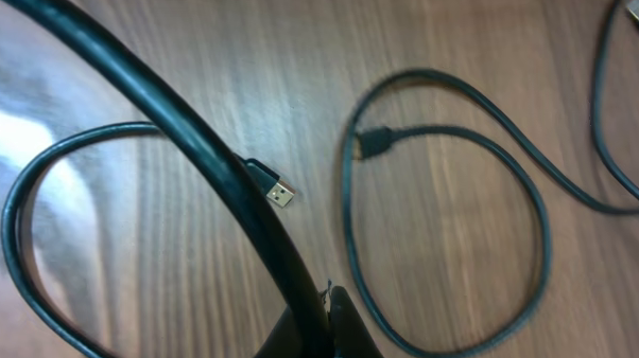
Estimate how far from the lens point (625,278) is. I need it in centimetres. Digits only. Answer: 24.1
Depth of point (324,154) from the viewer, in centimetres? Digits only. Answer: 21.0
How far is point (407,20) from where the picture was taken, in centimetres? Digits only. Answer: 22.6
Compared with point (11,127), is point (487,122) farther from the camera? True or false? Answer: True
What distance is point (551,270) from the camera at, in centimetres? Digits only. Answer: 23.1
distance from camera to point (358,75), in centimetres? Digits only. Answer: 21.7
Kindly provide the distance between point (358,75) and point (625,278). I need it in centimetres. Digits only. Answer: 24.1
